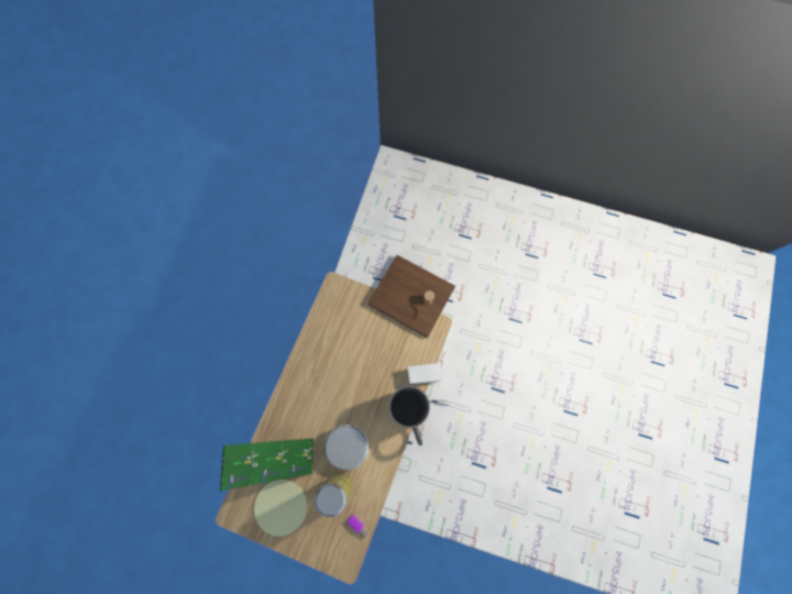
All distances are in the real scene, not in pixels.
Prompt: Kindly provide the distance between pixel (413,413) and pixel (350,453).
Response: 14.8 cm

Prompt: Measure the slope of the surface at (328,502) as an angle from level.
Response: 0°

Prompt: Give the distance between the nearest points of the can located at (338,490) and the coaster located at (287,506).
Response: 4.0 cm

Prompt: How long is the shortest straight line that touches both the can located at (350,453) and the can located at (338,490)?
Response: 1.0 cm

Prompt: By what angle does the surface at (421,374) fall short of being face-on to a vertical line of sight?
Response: 0°

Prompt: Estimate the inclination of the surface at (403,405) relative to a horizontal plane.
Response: 0°

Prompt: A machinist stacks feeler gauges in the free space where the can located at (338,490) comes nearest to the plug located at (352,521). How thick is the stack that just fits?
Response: 2.7 cm

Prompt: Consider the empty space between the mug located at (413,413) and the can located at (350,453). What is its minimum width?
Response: 6.2 cm

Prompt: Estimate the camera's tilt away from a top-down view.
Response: 14°

